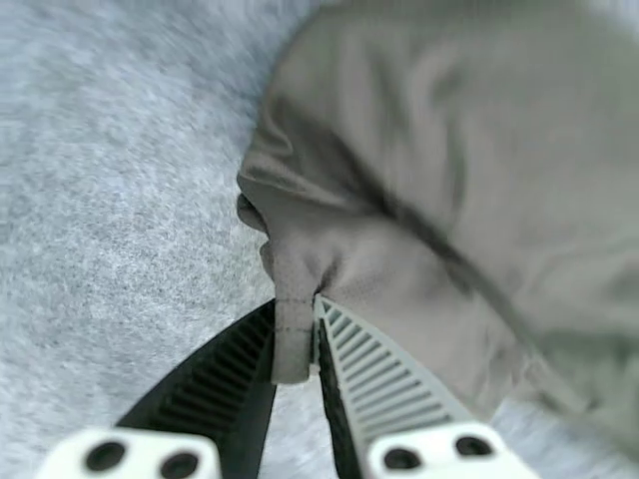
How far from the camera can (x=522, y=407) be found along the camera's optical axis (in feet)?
0.738

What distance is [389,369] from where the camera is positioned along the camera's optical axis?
0.094m

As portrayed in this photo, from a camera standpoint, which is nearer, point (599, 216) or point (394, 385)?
point (394, 385)

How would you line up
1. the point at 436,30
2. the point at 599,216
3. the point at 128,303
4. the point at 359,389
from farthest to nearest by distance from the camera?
the point at 128,303 → the point at 599,216 → the point at 436,30 → the point at 359,389

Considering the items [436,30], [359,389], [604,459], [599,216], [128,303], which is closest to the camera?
[359,389]

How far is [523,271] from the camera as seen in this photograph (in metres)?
0.188

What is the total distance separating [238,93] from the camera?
0.171 meters

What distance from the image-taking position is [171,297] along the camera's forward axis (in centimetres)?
20.5

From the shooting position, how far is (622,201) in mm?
178

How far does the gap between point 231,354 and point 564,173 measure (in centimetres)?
14.5

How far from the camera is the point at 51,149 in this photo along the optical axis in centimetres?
18.0

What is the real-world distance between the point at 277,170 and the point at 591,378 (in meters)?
0.169

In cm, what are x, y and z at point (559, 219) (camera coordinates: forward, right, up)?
(18.0, 9.6, 0.9)

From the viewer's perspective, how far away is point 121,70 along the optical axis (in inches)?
6.63

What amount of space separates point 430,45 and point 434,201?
0.056 m

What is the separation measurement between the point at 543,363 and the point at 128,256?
190 mm

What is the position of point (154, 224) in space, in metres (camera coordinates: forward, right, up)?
(0.192, -0.070, 0.007)

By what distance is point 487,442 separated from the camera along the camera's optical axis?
7.4cm

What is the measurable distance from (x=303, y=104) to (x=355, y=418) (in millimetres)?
118

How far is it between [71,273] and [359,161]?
0.447 ft

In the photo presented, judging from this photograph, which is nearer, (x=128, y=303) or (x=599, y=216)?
(x=599, y=216)

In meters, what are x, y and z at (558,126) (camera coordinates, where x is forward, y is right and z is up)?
(0.168, 0.089, 0.043)

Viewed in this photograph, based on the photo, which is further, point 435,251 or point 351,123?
point 435,251
